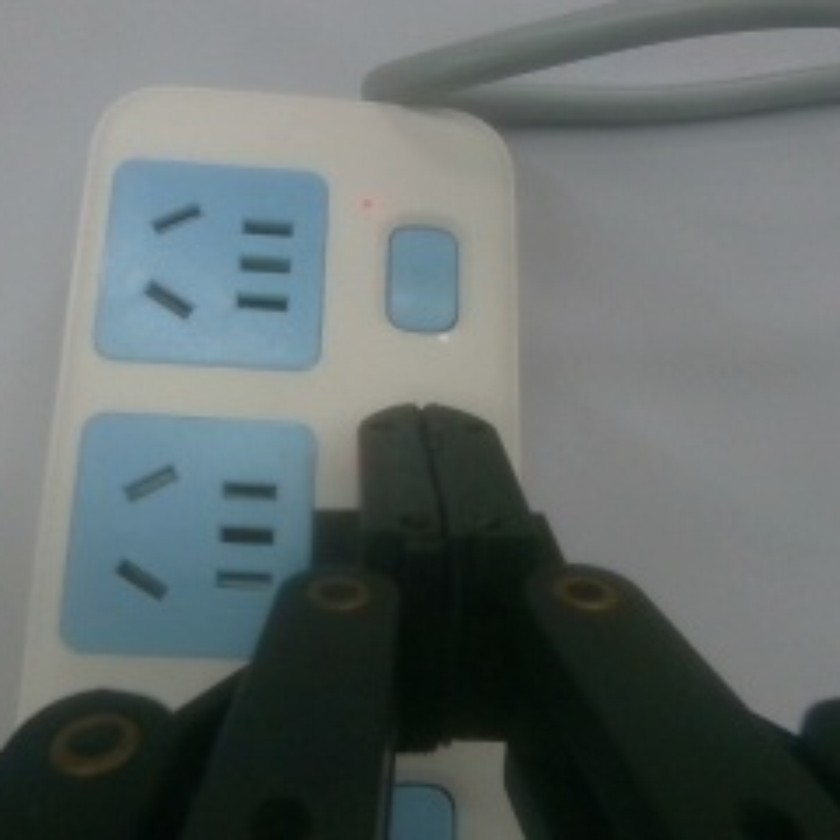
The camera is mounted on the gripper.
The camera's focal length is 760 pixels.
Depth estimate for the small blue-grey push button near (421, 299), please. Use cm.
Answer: about 12.1 cm
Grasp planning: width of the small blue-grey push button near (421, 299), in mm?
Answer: about 11 mm
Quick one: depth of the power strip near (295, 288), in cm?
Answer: about 11.9 cm
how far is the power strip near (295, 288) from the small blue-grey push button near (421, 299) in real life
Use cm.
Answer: about 2.0 cm
